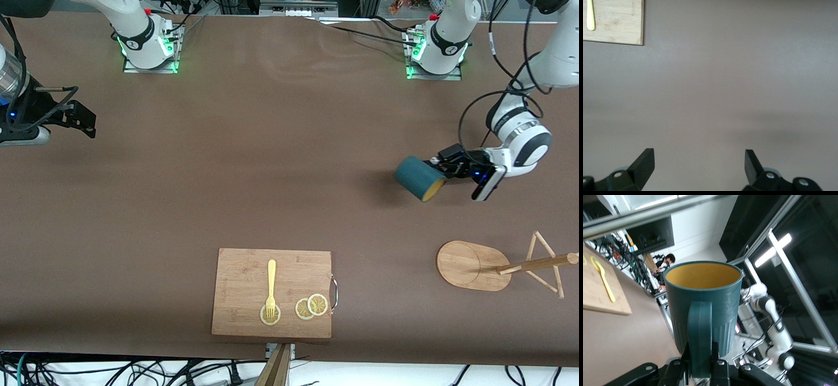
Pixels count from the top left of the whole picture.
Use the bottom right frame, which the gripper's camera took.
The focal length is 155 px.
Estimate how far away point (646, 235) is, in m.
1.202
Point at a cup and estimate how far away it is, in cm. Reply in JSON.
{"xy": [702, 310], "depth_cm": 12.1}
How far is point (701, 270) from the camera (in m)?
0.193
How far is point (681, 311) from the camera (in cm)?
13.8
